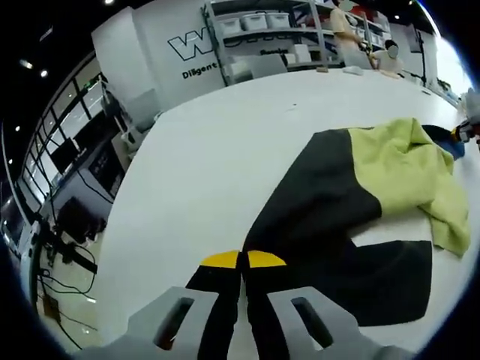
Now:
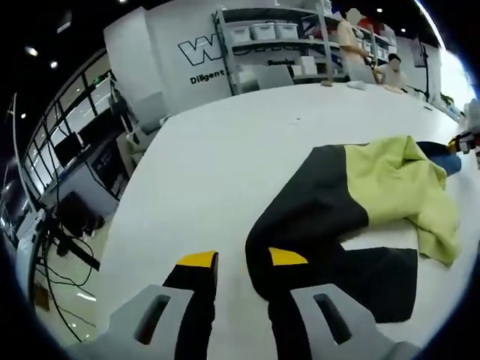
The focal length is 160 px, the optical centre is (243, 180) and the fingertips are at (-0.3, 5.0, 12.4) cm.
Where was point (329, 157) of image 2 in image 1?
[333, 142]
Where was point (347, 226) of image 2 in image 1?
[359, 219]
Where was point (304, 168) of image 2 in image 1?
[304, 155]
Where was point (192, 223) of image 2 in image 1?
[186, 222]
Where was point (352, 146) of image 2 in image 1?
[356, 130]
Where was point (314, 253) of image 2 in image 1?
[321, 250]
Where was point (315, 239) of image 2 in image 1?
[322, 234]
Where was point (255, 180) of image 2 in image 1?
[252, 171]
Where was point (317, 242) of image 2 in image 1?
[325, 238]
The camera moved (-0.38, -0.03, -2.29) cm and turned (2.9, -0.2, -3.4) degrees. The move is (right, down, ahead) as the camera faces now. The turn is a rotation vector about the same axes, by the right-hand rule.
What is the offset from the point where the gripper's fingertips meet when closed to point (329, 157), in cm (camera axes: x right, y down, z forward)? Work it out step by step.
Same point in image 1: (333, 142)
Lens distortion: too large to triangulate
Depth by eye ≈ 23.3 cm
Right of the camera ≈ 14.2 cm
Down from the camera ≈ -3.8 cm
Offset = (right, down, depth) − fingertips = (14.2, -3.8, 23.3) − (-0.3, 5.0, 12.4) = (14.5, -8.8, 10.9) cm
Between the fingers? no
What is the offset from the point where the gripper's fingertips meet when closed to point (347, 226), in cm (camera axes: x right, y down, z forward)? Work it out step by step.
Same point in image 1: (359, 219)
Lens distortion: too large to triangulate
Depth by eye ≈ 14.0 cm
Right of the camera ≈ 11.2 cm
Down from the camera ≈ 5.0 cm
Offset = (right, down, depth) − fingertips = (11.2, 5.0, 14.0) − (-0.3, 5.0, 12.4) = (11.5, 0.0, 1.6) cm
Between the fingers? no
